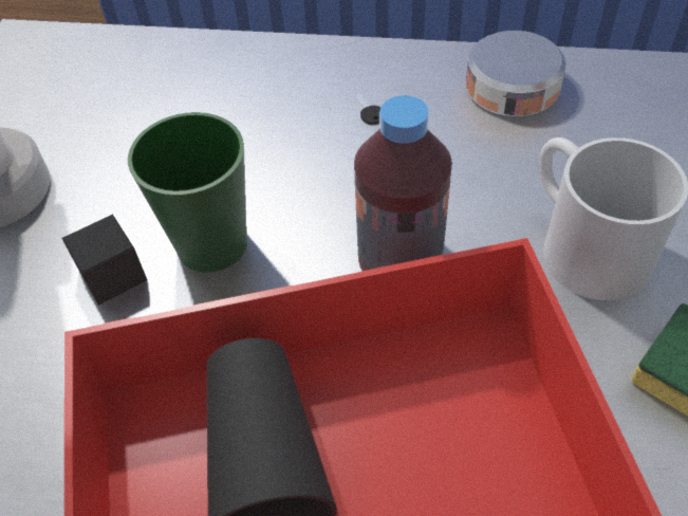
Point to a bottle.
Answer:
[401, 187]

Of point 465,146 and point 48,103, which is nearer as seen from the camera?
point 465,146

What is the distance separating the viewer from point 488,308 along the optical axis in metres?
0.548

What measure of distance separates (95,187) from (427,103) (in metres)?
0.303

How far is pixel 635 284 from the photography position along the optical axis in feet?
1.799

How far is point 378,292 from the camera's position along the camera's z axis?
0.502 meters

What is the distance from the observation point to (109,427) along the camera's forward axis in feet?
1.662

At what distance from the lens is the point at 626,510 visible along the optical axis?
41.6 centimetres

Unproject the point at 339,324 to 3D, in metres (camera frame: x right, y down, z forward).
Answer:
(-0.003, 0.045, 0.522)

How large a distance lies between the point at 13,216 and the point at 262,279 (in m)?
0.216

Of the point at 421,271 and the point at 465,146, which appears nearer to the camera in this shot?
the point at 421,271

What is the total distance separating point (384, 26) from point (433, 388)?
64.0 cm

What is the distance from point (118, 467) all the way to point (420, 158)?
0.909 ft

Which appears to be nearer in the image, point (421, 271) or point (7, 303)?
point (421, 271)

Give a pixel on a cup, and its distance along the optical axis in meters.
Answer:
[260,450], 0.417 meters

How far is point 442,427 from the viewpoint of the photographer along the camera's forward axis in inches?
19.57

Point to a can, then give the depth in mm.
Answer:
(515, 73), 664 mm

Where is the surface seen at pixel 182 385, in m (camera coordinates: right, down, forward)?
(-0.112, 0.088, 0.524)

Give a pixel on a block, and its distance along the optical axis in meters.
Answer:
[105, 258], 0.547 meters

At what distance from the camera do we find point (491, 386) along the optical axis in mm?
514

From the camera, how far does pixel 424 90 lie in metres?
0.709
